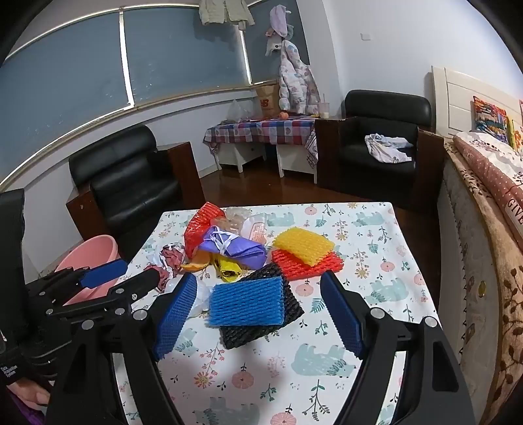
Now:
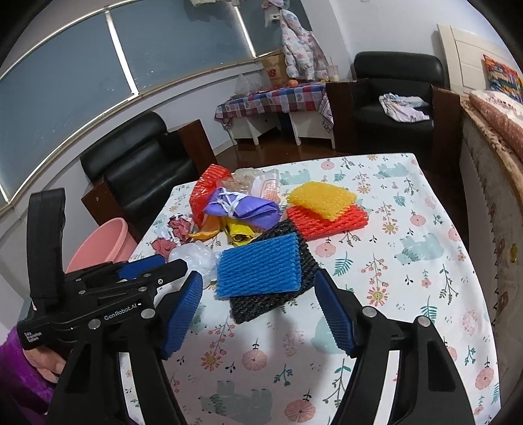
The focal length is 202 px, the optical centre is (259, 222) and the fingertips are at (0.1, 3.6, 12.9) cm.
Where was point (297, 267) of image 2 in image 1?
[281, 305]
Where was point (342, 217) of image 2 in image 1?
[320, 263]
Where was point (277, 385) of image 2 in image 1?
[263, 401]
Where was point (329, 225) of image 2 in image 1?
[309, 269]
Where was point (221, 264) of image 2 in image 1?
[213, 297]
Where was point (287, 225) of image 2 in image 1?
[274, 268]
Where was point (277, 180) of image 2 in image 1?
[264, 224]
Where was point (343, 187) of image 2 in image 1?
[323, 233]
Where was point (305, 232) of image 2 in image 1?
[288, 274]
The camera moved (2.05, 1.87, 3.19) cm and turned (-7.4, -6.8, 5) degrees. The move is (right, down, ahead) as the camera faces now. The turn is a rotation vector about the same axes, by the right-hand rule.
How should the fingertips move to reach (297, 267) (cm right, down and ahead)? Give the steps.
Same point in image 1: (281, 305)
Lens distortion: too large to triangulate
Depth by eye ≈ 16.5 cm
Right of the camera ≈ 3.2 cm
Down from the camera ≈ 3.9 cm
Offset = (right, down, depth) - fingertips = (3.2, 3.9, 16.5) - (0.1, 3.6, 12.9) = (3.1, 0.3, 3.6) cm
Between the fingers? no
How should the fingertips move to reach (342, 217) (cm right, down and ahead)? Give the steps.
Same point in image 1: (320, 263)
Lens distortion: too large to triangulate
Depth by eye ≈ 21.4 cm
Right of the camera ≈ 9.3 cm
Down from the camera ≈ -0.5 cm
Offset = (right, down, depth) - fingertips = (9.3, -0.5, 21.4) - (0.1, 3.6, 12.9) = (9.2, -4.1, 8.5) cm
Between the fingers? no
